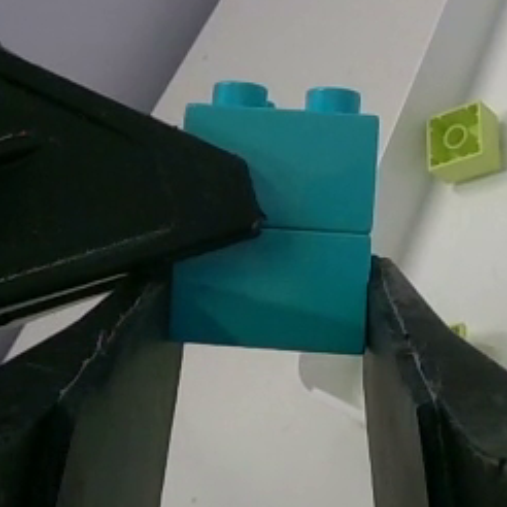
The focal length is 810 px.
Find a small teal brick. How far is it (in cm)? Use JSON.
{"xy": [287, 289], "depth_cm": 13.0}
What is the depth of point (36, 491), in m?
0.068
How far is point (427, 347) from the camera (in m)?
0.100
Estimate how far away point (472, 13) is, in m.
0.441
